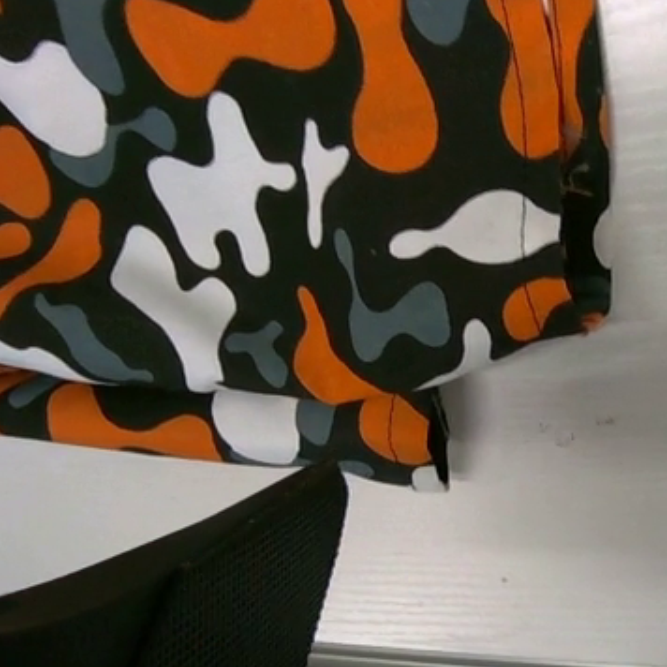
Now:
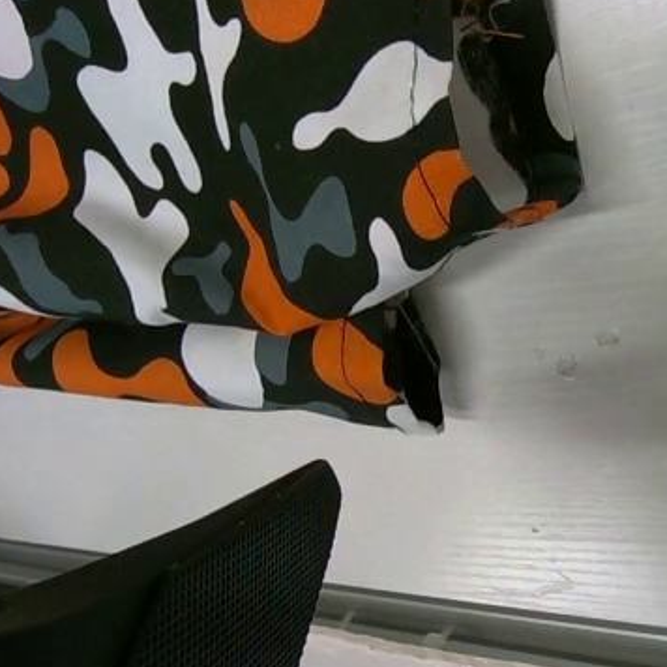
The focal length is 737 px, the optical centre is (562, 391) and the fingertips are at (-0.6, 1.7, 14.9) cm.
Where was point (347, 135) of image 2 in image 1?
[448, 253]
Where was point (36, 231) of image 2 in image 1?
[78, 302]
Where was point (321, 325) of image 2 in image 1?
[374, 396]
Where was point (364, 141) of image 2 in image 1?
[467, 260]
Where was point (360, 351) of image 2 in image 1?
[407, 419]
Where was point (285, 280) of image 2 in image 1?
[358, 359]
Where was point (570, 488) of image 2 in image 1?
[545, 540]
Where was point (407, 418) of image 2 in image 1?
[429, 477]
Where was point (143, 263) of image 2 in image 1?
[197, 337]
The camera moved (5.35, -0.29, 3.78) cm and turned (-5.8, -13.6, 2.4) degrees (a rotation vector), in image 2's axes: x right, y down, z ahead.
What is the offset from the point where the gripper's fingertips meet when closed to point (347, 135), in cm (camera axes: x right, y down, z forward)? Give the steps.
Same point in image 1: (448, 253)
Lens distortion: small
Without the rotation = (448, 253) rotated by (5.8, 13.6, -2.4) degrees = (616, 177)
Shift in x = 616 − 347 = 269 px
Pixels from centre = 616 − 562 = 54 px
Depth = (focal length × move right − pixels from centre × move ahead) ÷ shift = (737 × 5.35 − 54 × 3.78) ÷ 269 = (3942.95 − 204.12) ÷ 269 = 3738.83 ÷ 269 = 13.9 cm
Right of the camera = (x − centre x) × depth ÷ focal length = (347 − 562) × 13.9 ÷ 737 = -4.1 cm
Down from the camera = (y − centre y) × depth ÷ focal length = (135 − 391) × 13.9 ÷ 737 = -4.8 cm
From the fingertips = (right, down, depth) − fingertips = (-4.1, -4.8, 13.9) − (-0.6, 1.7, 14.9) = (-3.5, -6.5, -1.0) cm
Is that point where the fingertips would close? no
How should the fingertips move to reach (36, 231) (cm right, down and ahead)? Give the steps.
Same point in image 1: (78, 302)
Lens distortion: small
Without the rotation = (78, 302) rotated by (5.8, 13.6, -2.4) degrees = (289, 255)
Shift in x = 289 − 36 = 253 px
Pixels from centre = 289 − 562 = -273 px
Depth = (focal length × move right − pixels from centre × move ahead) ÷ shift = (737 × 5.35 − (-273) × 3.78) ÷ 253 = (3942.95 − (-1031.94)) ÷ 253 = 4974.89 ÷ 253 = 19.7 cm
Right of the camera ≈ -14.3 cm
Down from the camera ≈ -4.3 cm
From the fingertips = (right, down, depth) − fingertips = (-14.3, -4.3, 19.7) − (-0.6, 1.7, 14.9) = (-13.7, -6.0, 4.8) cm
Is that point where the fingertips would close? no
